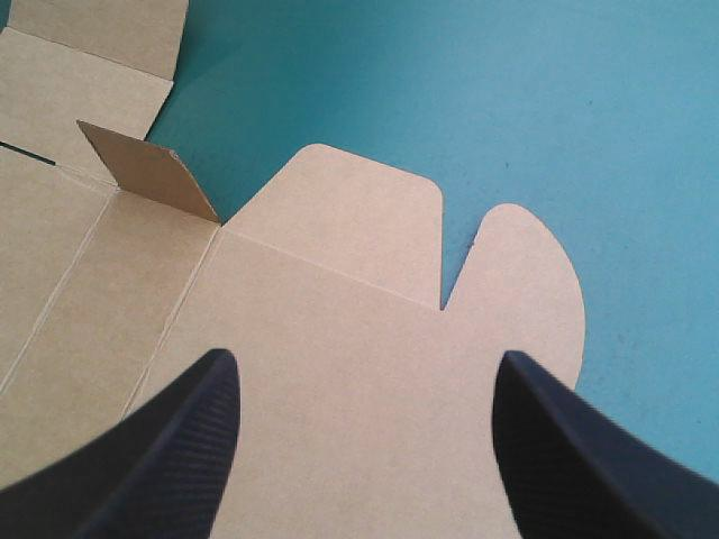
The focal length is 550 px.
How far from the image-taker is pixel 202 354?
0.409m

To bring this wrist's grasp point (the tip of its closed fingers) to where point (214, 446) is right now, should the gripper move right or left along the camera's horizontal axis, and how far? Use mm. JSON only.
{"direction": "left", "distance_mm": 28}

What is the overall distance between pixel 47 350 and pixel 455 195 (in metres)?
0.330

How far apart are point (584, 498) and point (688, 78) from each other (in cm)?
47.4

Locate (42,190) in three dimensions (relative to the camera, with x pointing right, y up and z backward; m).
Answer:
(-0.261, 0.044, -0.463)

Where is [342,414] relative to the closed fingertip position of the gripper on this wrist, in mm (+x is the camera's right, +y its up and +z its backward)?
(-13, -88, -267)

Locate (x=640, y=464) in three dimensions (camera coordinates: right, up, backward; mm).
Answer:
(39, -31, -77)

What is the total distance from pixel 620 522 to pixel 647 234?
15.56 inches

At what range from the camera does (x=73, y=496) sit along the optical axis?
0.067m

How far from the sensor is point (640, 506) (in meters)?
0.066

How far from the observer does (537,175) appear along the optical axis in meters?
0.436

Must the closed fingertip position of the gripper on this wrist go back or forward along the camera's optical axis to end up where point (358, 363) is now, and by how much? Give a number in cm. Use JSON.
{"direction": "forward", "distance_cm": 27.7}

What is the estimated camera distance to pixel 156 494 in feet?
0.256

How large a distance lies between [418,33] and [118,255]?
1.025ft

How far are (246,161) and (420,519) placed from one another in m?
0.297

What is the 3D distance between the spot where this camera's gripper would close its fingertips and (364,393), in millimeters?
280

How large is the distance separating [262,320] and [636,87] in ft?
1.154

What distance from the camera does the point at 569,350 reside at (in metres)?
0.392

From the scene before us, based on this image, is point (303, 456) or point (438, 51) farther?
point (438, 51)

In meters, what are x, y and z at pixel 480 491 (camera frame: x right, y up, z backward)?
(0.080, -0.163, -0.368)

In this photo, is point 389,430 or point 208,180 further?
point 208,180

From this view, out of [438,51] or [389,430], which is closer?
[389,430]

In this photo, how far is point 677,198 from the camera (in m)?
0.422

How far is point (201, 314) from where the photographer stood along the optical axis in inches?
16.50

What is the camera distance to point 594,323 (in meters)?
0.397
